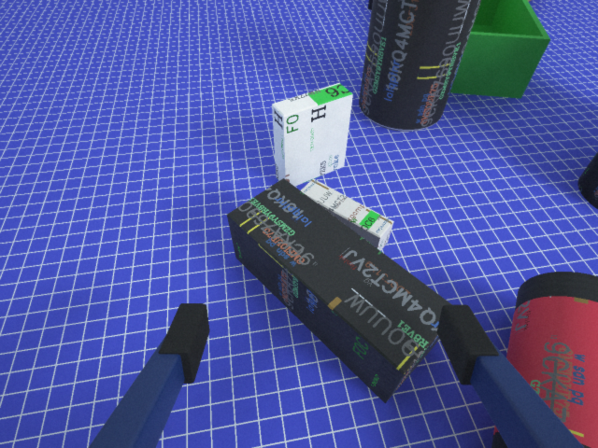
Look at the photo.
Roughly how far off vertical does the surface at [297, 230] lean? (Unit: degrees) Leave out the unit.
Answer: 90
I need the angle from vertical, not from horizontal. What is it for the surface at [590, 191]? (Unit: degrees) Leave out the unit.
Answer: 2
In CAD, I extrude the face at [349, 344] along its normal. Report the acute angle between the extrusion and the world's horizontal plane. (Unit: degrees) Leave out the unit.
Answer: 0
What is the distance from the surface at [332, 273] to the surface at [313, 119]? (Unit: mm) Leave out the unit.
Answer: 109
